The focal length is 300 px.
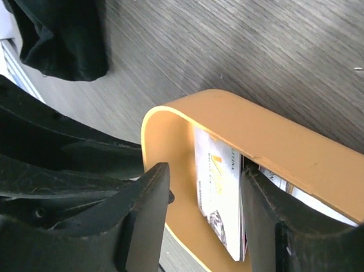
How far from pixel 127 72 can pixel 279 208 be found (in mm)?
205

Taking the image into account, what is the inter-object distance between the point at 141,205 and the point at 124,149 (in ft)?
0.37

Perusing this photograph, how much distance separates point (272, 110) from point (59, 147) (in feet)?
0.44

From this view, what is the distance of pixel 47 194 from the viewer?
16.5 cm

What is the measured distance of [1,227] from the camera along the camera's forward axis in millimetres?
36

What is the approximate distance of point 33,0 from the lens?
0.22 metres

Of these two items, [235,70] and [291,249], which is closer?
[291,249]

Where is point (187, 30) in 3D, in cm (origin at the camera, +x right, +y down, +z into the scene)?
(0.3, -6.4, 17.9)

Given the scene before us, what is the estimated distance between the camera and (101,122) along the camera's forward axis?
355 mm

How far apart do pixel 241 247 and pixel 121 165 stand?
3.76 inches

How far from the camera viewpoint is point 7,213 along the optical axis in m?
0.17

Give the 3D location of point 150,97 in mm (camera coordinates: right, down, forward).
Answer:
(-25, -31, 243)

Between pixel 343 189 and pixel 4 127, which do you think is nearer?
pixel 343 189

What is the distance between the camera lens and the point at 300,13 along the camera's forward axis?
0.12 m

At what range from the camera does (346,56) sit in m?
0.11

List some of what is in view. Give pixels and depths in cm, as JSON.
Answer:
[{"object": "VIP card", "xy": [217, 191], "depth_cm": 17.0}]

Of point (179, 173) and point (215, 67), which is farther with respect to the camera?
point (179, 173)

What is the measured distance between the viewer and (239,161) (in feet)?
0.46
